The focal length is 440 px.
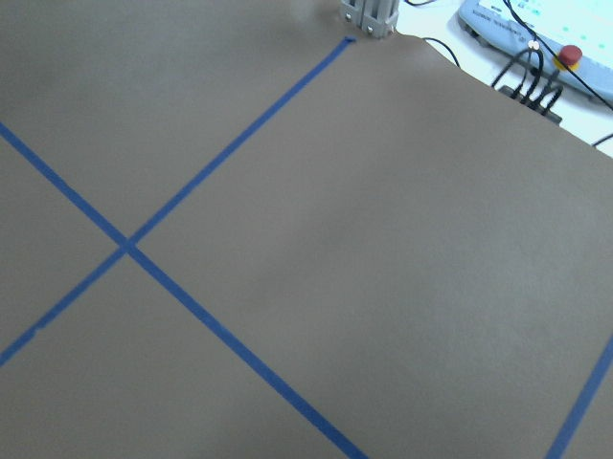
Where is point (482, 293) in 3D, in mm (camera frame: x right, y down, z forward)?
(159, 59, 404)

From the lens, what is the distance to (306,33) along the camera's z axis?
54.1 centimetres

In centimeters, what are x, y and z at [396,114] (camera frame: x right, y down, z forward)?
(9.8, -12.6, 49.1)

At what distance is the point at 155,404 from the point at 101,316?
93 millimetres

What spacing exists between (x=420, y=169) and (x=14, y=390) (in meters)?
0.418

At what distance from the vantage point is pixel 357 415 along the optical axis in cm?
35.8

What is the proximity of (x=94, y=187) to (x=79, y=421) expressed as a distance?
21.9 cm

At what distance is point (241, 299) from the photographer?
398 millimetres

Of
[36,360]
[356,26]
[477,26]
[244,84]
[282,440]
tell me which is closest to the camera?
[282,440]

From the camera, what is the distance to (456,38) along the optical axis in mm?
680

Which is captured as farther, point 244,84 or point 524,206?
point 244,84

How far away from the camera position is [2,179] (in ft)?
1.470

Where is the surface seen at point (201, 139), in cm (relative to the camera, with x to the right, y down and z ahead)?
(-11.3, -9.5, 47.3)

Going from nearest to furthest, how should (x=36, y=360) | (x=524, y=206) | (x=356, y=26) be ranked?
1. (x=36, y=360)
2. (x=524, y=206)
3. (x=356, y=26)

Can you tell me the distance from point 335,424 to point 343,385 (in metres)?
0.030

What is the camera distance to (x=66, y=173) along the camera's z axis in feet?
1.484

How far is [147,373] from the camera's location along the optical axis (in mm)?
369

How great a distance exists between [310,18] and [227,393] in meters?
0.446

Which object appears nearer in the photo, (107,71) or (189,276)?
(189,276)

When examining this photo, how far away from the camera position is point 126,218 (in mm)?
431

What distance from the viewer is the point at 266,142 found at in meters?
0.473

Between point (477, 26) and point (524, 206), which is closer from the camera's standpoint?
point (524, 206)

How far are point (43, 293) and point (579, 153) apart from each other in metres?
0.551
